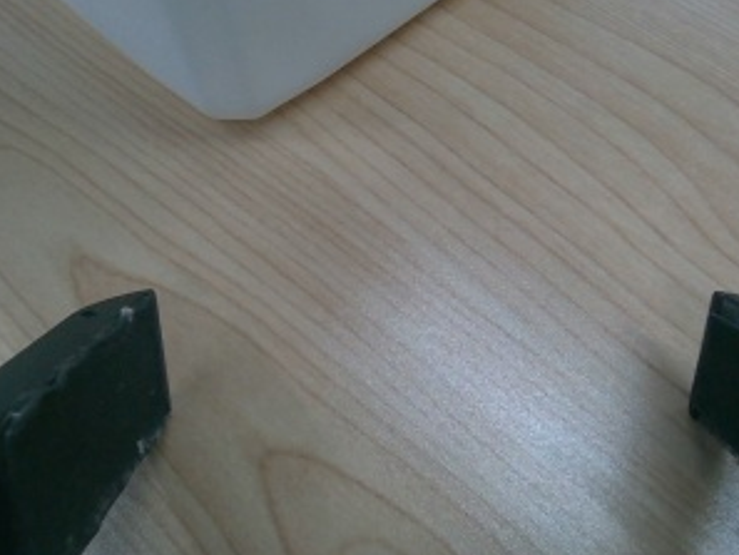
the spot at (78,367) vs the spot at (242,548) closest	spot at (78,367)
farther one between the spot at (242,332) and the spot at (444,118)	spot at (444,118)
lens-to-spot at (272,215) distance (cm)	11.6
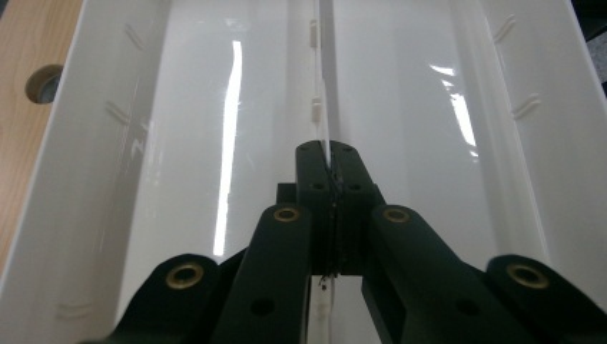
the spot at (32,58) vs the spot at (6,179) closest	spot at (6,179)
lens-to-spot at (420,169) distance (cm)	20.7
